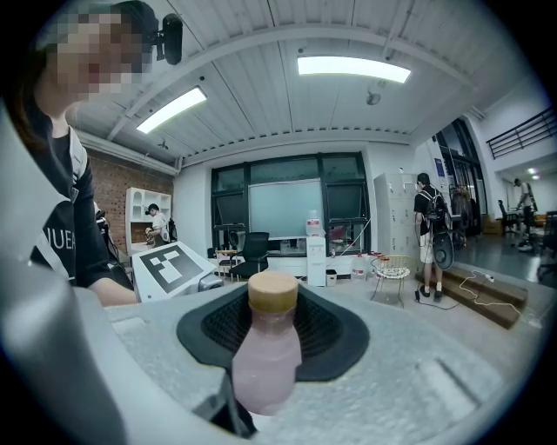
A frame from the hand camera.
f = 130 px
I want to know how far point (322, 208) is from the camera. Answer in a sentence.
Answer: In camera coordinates, point (322, 208) has a depth of 2.68m.
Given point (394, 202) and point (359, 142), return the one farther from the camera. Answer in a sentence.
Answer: Given point (394, 202) and point (359, 142), the farther one from the lens is point (359, 142).
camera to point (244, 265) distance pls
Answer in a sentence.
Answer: Along the camera's viewing axis, point (244, 265) is 2.12m out.
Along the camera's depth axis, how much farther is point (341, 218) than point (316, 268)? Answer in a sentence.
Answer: With point (316, 268) set to zero depth, point (341, 218) sits at 0.53m.
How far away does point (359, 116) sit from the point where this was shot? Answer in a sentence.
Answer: From the lens, point (359, 116) is about 1.73m away.
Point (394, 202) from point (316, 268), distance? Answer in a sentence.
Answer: A straight line from point (394, 202) to point (316, 268) would be 1.69m long.
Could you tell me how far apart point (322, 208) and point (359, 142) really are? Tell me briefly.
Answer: Straight-line distance, point (322, 208) to point (359, 142): 1.58m.
